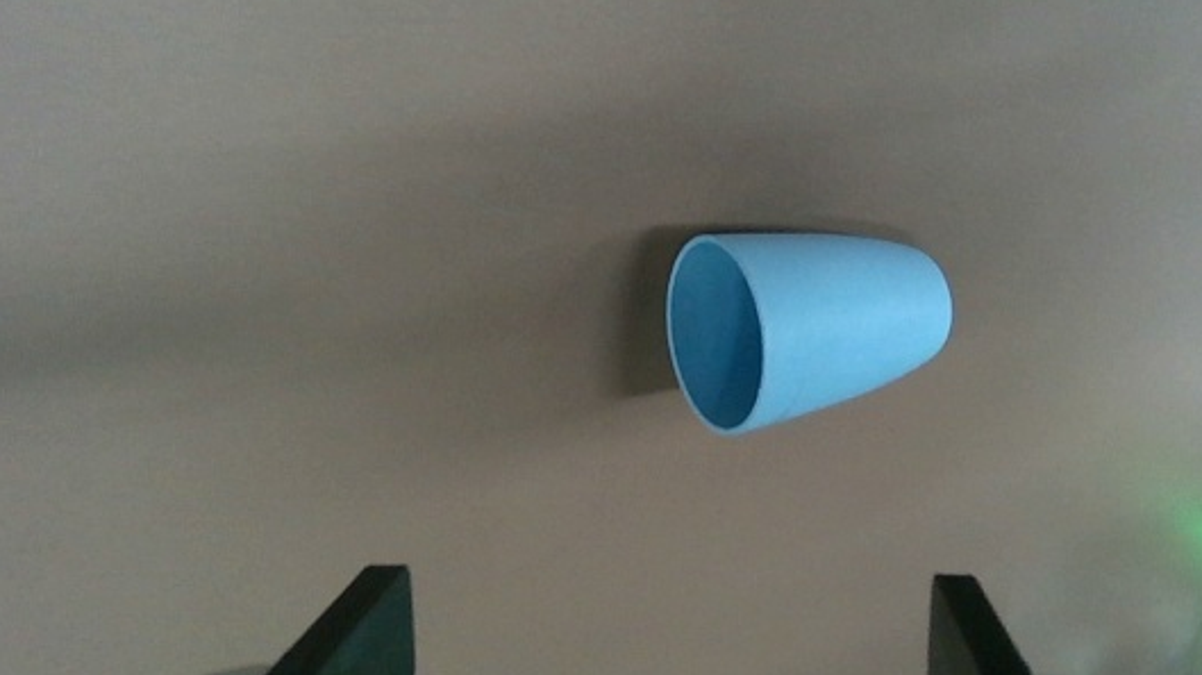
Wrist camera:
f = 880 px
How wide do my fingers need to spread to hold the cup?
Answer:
Roughly 68 mm
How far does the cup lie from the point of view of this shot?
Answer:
Roughly 320 mm
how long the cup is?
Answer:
Roughly 122 mm
